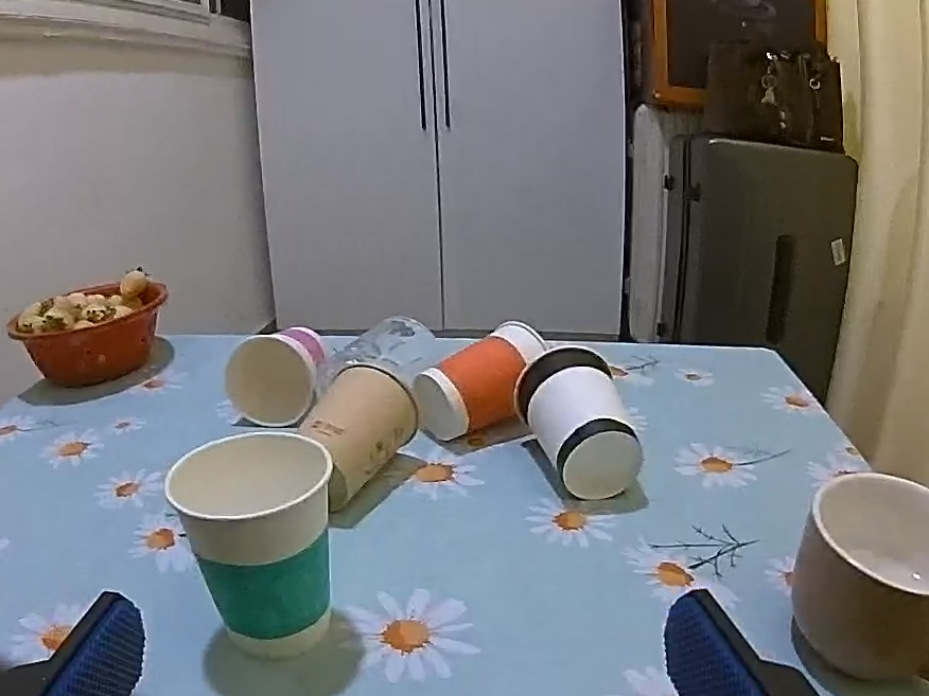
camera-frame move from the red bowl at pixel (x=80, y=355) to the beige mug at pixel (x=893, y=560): 58 cm right, 14 cm down and 33 cm back
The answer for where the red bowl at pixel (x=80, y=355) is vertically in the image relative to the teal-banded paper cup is up.
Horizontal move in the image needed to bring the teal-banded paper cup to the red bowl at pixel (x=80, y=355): left.
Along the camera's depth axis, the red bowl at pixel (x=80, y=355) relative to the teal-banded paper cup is farther.
